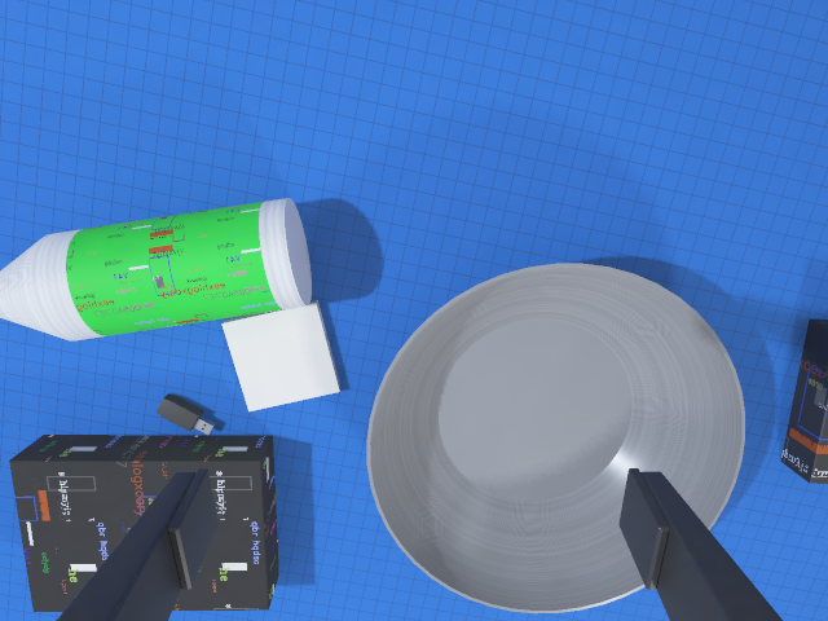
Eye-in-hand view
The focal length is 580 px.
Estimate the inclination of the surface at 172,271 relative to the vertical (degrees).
83

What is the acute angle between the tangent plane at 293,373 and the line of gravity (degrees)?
90

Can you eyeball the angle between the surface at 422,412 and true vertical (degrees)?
49

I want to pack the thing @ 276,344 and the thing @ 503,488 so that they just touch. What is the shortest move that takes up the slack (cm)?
4.4

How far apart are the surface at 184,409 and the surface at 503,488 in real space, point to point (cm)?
24.0

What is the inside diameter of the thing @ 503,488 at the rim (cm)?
23.7

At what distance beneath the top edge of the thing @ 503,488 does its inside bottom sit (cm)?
5.9

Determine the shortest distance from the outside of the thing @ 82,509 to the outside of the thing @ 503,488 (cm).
7.6

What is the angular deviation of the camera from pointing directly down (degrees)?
14

